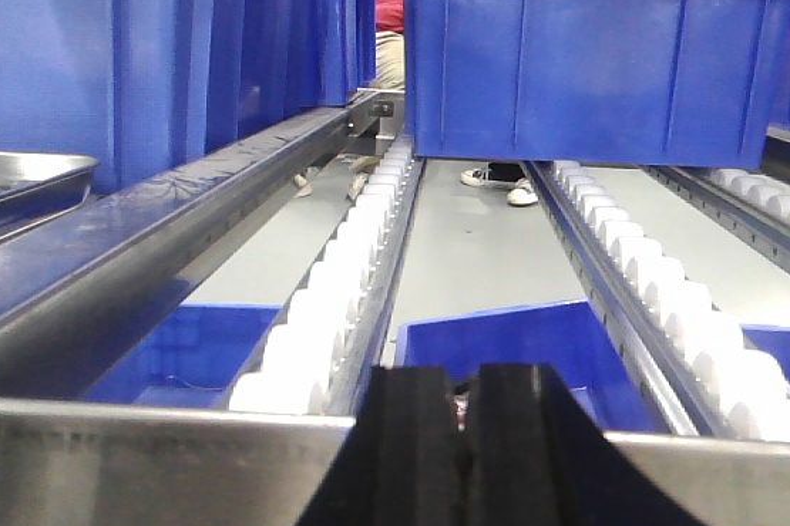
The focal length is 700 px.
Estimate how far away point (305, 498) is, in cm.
16.0
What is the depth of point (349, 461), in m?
0.088
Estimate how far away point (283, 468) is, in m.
0.160
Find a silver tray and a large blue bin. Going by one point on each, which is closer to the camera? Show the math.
Silver tray: pixel (40, 186), depth ≈ 34.1 cm
Large blue bin: pixel (545, 58), depth ≈ 61.9 cm
Compare the depths: 34.1 < 61.9
Closer: silver tray
